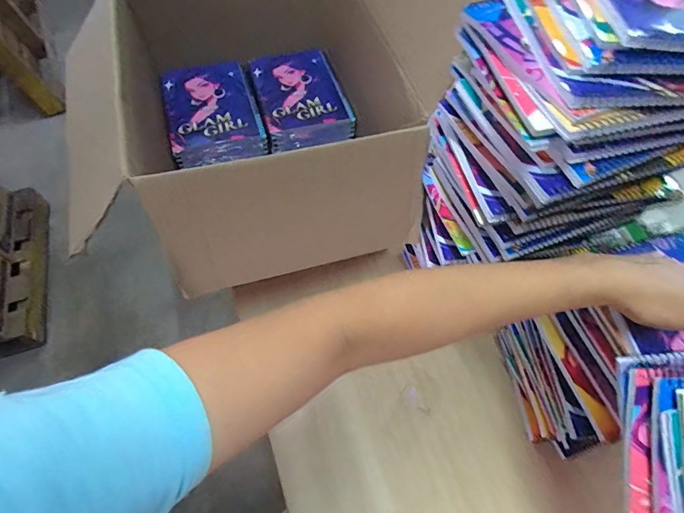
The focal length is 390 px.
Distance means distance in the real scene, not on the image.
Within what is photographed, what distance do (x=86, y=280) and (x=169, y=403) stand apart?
182.5 cm

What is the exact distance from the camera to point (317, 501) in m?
0.514

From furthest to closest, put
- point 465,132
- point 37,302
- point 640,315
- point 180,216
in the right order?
point 37,302 → point 180,216 → point 465,132 → point 640,315

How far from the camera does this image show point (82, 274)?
5.524ft

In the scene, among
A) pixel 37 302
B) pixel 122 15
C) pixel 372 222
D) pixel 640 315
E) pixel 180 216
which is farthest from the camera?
pixel 37 302

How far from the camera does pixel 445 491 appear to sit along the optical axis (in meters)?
0.534

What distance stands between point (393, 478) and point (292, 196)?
406 mm

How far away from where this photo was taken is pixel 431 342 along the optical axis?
29.9 centimetres

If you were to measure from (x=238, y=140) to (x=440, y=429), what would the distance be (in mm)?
582

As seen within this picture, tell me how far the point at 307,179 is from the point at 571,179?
26.5cm

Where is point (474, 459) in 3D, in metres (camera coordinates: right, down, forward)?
(0.189, 0.288, 0.555)

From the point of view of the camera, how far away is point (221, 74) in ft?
2.512

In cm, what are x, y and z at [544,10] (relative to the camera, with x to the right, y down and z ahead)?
(16.3, -19.8, 31.3)

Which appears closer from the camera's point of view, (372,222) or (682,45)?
(682,45)

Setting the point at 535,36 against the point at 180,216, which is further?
the point at 180,216

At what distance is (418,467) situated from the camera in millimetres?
547

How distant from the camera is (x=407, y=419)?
0.577m

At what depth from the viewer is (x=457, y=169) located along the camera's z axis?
41.8 centimetres

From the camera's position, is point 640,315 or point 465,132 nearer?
point 640,315

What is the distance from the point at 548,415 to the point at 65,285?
1868 mm

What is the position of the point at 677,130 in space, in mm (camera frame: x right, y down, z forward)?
(264, -99, 307)

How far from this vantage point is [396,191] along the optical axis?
49.8 cm

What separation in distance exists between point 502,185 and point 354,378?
351 mm
